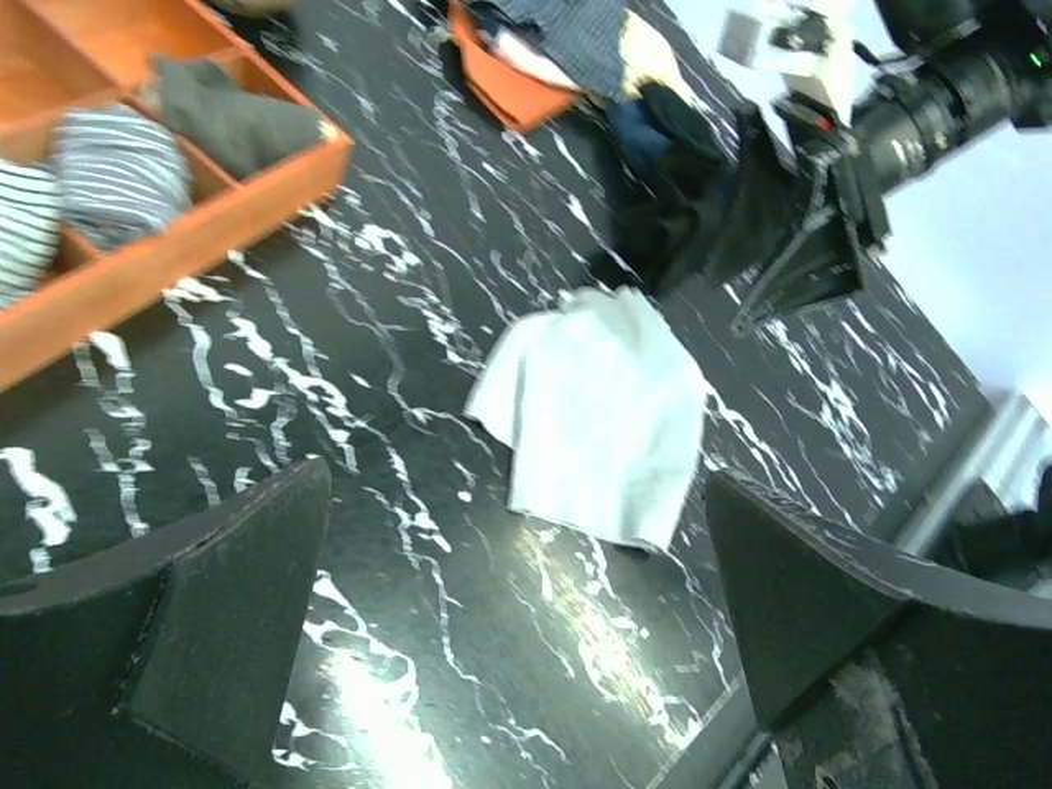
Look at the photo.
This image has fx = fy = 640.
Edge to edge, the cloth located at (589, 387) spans 166 millimetres.
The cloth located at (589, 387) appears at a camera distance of 469 millimetres.
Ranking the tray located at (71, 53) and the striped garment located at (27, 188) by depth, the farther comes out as the tray.
